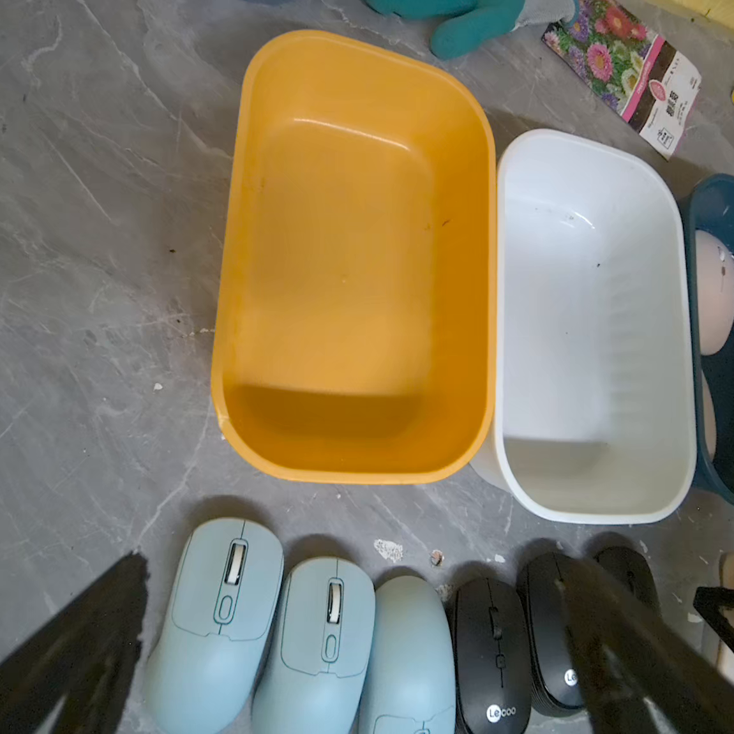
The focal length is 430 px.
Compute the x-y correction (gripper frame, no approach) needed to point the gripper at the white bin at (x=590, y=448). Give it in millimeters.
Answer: Right: 195 millimeters and down: 142 millimeters.
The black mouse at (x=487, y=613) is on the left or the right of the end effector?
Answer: Right.
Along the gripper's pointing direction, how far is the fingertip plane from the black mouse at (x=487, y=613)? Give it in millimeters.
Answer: About 115 millimeters.
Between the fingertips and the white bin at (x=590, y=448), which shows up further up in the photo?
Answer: The white bin at (x=590, y=448).
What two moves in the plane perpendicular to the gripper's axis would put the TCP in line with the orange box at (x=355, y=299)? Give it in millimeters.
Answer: Right: 5 millimeters and down: 25 millimeters.
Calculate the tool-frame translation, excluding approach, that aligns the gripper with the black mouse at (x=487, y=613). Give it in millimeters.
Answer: Right: 92 millimeters and down: 192 millimeters.
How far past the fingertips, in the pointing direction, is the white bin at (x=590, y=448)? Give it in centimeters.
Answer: About 20.9 centimeters.
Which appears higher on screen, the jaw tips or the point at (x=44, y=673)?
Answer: The jaw tips.
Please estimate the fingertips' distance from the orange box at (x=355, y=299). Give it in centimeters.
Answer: About 22.4 centimeters.
